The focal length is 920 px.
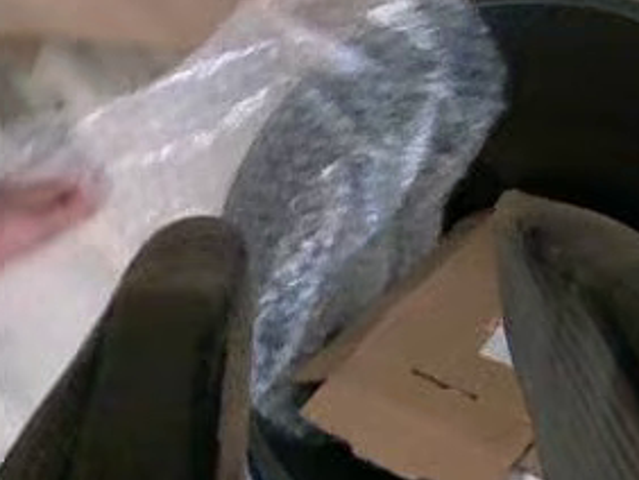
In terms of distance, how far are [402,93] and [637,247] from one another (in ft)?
1.181

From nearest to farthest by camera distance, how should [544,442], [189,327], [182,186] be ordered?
1. [189,327]
2. [544,442]
3. [182,186]

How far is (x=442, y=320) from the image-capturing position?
53.4 cm

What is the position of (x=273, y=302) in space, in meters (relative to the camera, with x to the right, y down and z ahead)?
(-0.022, 0.029, 0.434)

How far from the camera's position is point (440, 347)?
20.32 inches

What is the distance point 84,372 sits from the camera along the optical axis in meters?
0.068

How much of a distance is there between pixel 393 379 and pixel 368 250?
0.077 m

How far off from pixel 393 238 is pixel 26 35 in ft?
1.438

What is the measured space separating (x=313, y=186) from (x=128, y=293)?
14.16 inches

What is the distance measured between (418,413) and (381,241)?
9.1cm

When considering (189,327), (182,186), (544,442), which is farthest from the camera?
(182,186)

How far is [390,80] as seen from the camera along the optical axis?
0.431 metres

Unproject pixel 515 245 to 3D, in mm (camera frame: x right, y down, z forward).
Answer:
(20, 1, 96)

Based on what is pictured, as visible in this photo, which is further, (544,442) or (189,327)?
(544,442)

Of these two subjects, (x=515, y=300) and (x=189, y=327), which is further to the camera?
(x=515, y=300)

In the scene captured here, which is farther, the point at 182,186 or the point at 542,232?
the point at 182,186

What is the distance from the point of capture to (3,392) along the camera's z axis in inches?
30.28

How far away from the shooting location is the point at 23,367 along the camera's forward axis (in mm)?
770

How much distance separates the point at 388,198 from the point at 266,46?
9.5cm

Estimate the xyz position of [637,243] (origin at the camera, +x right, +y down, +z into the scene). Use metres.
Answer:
(0.028, 0.000, 0.082)

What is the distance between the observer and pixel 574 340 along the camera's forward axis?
0.258ft

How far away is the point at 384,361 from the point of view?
500 mm

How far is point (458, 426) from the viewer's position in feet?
1.541
